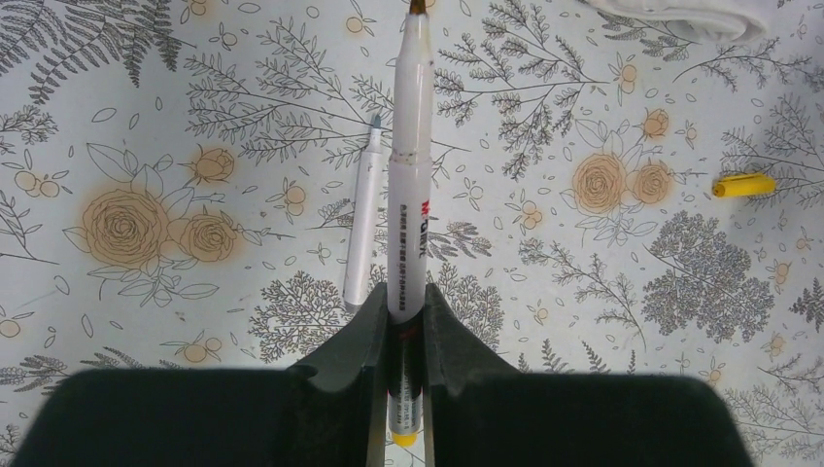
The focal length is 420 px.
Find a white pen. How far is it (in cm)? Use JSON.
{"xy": [370, 169], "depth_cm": 23.3}
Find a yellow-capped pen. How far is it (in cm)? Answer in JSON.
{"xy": [750, 184], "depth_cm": 28.8}
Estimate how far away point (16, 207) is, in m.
0.207
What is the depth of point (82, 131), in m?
0.207
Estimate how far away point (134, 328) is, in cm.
22.7
